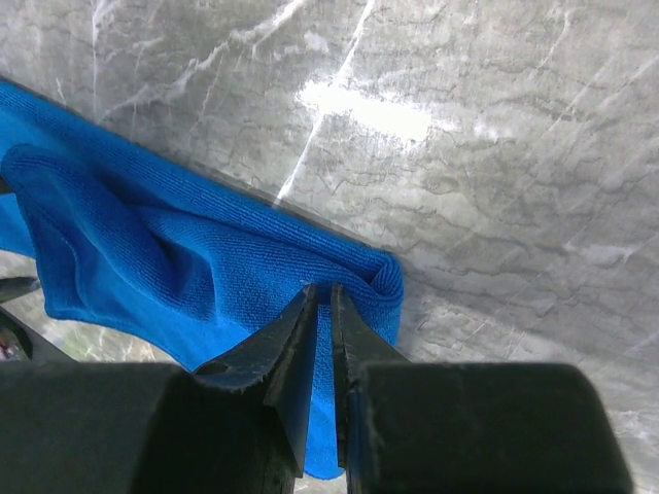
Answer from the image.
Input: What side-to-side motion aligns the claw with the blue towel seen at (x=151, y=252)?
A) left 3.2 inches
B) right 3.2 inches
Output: A
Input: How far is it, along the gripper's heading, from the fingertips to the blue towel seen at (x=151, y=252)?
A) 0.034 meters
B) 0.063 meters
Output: A
